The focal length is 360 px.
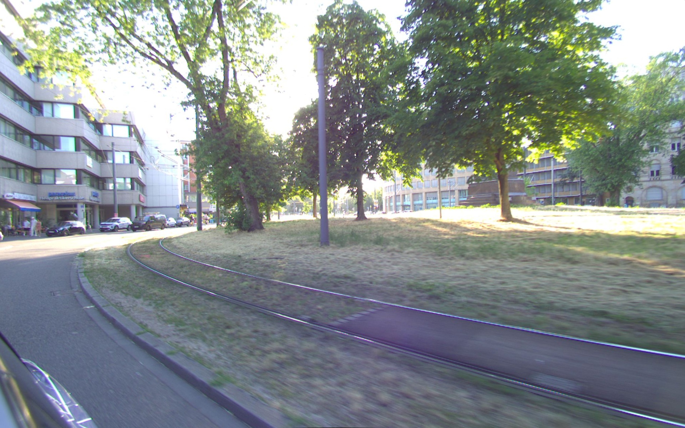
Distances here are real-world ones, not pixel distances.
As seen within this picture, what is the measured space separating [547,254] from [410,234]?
7.51 metres

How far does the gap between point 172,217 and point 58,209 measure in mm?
21067

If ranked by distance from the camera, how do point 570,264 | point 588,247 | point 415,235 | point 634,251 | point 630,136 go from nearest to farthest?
point 570,264, point 634,251, point 588,247, point 415,235, point 630,136

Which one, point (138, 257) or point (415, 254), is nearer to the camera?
point (415, 254)

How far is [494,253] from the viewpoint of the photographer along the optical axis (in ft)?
27.6

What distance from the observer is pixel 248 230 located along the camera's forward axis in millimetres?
19765

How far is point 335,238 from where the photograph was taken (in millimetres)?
14035

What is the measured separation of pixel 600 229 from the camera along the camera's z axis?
11.7 m

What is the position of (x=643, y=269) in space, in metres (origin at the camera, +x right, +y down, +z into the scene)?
(5.17, 0.93, 6.00)

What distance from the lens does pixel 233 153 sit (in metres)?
19.0

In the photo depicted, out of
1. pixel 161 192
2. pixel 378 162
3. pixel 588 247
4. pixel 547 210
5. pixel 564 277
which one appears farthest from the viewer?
pixel 161 192

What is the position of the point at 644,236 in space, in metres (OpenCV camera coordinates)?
(7.89, 0.59, 9.15)

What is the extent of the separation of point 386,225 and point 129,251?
43.7 feet

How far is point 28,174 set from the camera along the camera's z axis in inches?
1648

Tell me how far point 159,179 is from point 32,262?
6067 centimetres

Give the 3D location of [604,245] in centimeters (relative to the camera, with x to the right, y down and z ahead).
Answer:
(631, 74, 841)

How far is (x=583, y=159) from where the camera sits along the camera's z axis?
48096mm

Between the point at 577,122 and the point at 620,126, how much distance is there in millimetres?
2188

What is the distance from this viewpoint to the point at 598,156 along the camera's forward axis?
149 feet

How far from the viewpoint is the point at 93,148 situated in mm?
49218

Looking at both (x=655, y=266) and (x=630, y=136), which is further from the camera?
(x=630, y=136)

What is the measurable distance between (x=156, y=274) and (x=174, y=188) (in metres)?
66.3
